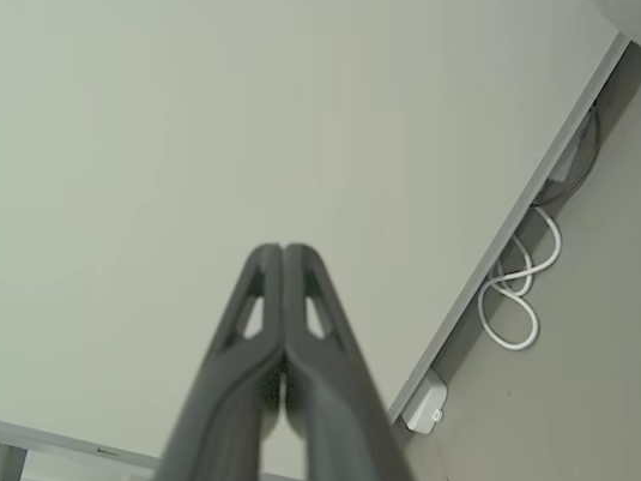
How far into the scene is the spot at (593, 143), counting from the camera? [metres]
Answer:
0.826 m
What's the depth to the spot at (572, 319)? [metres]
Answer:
0.778 m
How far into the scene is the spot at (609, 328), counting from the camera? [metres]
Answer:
0.713 m
